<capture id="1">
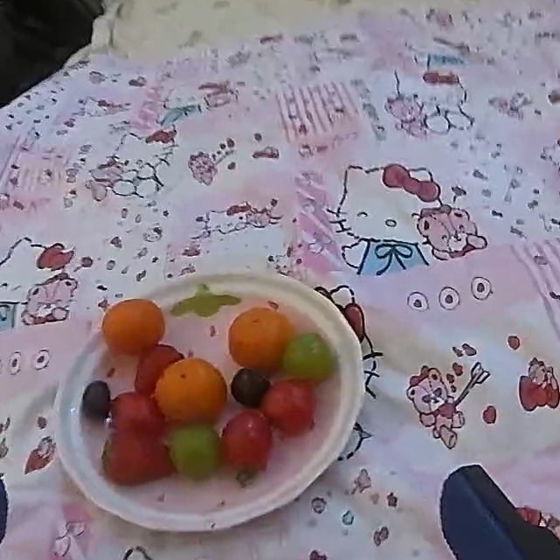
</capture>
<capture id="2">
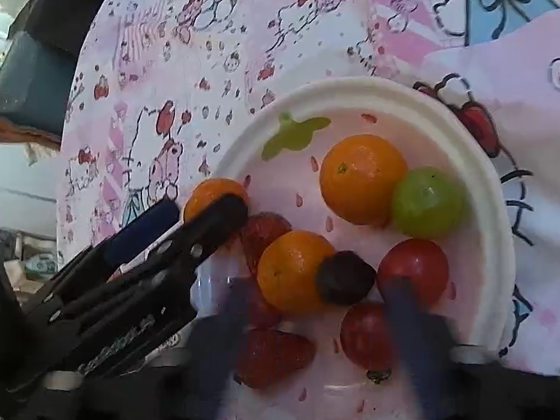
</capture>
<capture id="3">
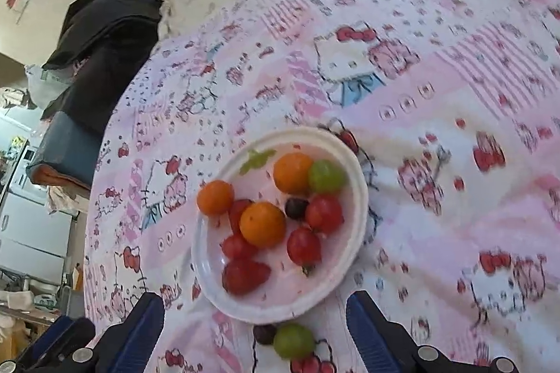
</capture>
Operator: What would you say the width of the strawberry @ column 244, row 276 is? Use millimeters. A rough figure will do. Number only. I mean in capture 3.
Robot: 43
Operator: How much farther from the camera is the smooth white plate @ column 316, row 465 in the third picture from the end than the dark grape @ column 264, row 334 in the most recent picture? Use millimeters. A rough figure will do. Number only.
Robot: 43
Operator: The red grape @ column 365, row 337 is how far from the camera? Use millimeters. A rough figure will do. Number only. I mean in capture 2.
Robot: 155
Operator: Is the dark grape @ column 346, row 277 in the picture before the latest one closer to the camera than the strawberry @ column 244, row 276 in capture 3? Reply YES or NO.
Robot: YES
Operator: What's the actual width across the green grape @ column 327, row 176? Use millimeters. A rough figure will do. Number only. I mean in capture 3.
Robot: 34
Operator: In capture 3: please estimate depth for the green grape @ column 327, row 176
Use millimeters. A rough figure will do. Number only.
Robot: 245
